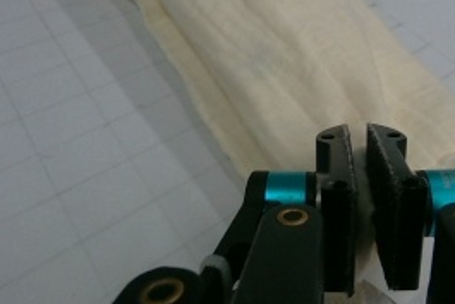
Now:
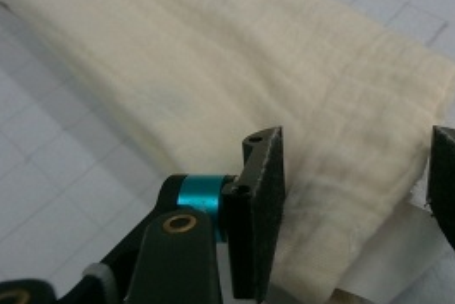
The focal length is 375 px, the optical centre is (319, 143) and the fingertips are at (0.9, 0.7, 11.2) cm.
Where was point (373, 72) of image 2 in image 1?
[405, 114]
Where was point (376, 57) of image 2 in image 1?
[415, 103]
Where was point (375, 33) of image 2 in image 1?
[425, 84]
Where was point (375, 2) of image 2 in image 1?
[432, 59]
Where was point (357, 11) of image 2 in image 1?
[419, 61]
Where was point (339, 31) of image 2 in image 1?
[396, 74]
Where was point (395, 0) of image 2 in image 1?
[450, 62]
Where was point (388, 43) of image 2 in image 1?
[431, 95]
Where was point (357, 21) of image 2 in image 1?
[415, 70]
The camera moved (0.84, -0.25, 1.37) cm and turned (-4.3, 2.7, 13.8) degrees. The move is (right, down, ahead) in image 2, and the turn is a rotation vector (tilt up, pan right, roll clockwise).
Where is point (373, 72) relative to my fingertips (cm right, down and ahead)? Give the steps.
In image 1: (405, 114)
Lens distortion: small
Without the rotation = (405, 114) rotated by (4.3, -2.7, -13.8) degrees = (375, 68)
Shift in y = 68 − 72 = -4 px, too small to triangulate
Depth by eye ≈ 12.4 cm
Right of the camera = (x − centre x) × depth / focal length = (373 − 319) × 12.4 / 375 = 1.8 cm
Down from the camera = (y − centre y) × depth / focal length = (72 − 143) × 12.4 / 375 = -2.3 cm
Offset = (right, down, depth) − fingertips = (1.8, -2.3, 12.4) − (0.9, 0.7, 11.2) = (0.9, -3.0, 1.2) cm
Is that point where the fingertips would close? no
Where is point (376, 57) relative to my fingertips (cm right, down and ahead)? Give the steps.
In image 1: (415, 103)
Lens distortion: small
Without the rotation = (415, 103) rotated by (4.3, -2.7, -13.8) degrees = (382, 55)
Shift in x = 382 − 376 = 6 px, too small to triangulate
Depth by eye ≈ 12.8 cm
Right of the camera = (x − centre x) × depth / focal length = (376 − 319) × 12.8 / 375 = 1.9 cm
Down from the camera = (y − centre y) × depth / focal length = (57 − 143) × 12.8 / 375 = -2.9 cm
Offset = (right, down, depth) − fingertips = (1.9, -2.9, 12.8) − (0.9, 0.7, 11.2) = (1.0, -3.6, 1.6) cm
Is that point where the fingertips would close? no
